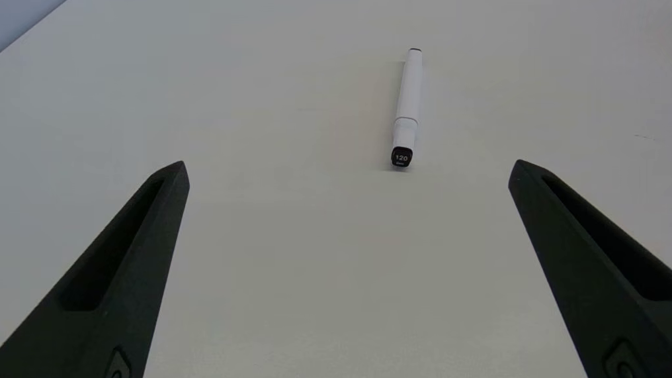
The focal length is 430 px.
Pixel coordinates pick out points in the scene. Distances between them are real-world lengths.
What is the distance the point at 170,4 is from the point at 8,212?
339mm

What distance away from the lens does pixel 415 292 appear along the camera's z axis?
0.212 metres

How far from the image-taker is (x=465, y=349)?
19.2cm

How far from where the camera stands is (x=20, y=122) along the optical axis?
30.7 centimetres

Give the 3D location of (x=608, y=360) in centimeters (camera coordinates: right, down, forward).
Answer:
(5.0, 3.2, 7.9)

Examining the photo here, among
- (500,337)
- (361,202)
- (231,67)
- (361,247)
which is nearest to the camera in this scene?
(500,337)

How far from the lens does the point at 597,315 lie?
0.083m

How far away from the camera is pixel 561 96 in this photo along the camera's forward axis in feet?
1.200

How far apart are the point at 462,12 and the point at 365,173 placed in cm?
32.2

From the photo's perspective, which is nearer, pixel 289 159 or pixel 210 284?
pixel 210 284

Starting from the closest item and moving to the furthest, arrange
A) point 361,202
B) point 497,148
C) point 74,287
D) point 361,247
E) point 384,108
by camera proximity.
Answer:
point 74,287, point 361,247, point 361,202, point 497,148, point 384,108

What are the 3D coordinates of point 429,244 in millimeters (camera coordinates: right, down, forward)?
(51, 31, 236)

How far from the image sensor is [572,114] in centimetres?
34.4

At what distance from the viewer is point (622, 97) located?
36.8 centimetres

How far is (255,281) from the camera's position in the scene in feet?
0.700

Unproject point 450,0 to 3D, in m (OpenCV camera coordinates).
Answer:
(0.140, -0.231, 0.529)

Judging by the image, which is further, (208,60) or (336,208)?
(208,60)

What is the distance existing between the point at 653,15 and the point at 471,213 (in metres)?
0.451

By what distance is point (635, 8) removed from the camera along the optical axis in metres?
0.529

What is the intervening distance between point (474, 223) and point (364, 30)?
0.923ft

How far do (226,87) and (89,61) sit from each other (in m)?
0.142

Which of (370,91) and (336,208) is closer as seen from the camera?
(336,208)

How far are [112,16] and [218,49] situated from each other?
0.155 m
